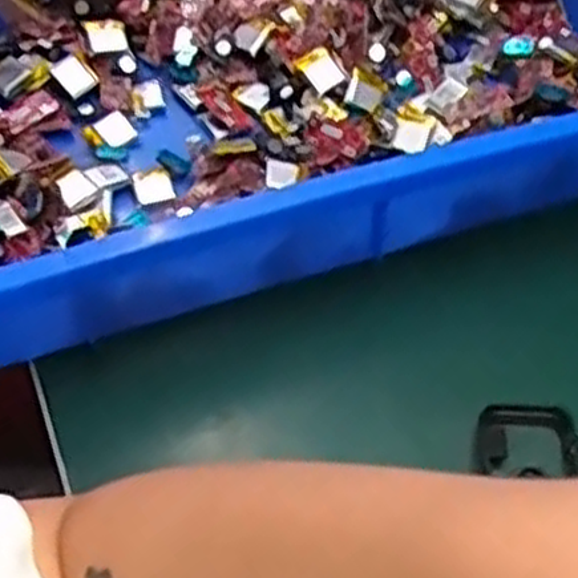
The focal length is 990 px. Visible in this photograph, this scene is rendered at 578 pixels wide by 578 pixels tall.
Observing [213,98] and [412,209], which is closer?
[412,209]

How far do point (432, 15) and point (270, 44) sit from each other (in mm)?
87

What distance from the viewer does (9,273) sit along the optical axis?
34.4 centimetres

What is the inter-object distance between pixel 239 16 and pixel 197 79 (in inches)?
1.54

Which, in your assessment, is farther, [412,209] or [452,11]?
[452,11]

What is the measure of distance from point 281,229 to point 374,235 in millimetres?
50

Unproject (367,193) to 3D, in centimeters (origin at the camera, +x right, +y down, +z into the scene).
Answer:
(3.0, -3.6, 37.4)

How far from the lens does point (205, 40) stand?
487mm

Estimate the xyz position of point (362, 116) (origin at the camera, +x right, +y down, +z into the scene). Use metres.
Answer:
(0.035, -0.081, 0.469)

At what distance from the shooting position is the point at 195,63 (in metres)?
0.487

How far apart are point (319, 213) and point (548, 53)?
0.168 meters

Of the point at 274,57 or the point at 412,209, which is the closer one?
the point at 412,209

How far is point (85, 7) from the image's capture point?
1.594 feet

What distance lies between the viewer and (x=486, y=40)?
51.1cm

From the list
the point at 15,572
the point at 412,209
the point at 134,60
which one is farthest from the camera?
the point at 134,60

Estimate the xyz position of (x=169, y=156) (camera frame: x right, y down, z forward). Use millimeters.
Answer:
(-54, -61, 465)

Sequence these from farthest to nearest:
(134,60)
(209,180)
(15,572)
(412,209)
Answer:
1. (134,60)
2. (209,180)
3. (412,209)
4. (15,572)

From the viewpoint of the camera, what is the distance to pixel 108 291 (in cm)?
36.8

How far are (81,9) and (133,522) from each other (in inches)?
12.36

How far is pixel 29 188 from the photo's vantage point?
16.96 inches

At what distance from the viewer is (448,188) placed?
15.62 inches

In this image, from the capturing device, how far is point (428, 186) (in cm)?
38.8

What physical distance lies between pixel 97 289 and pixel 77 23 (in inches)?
7.09
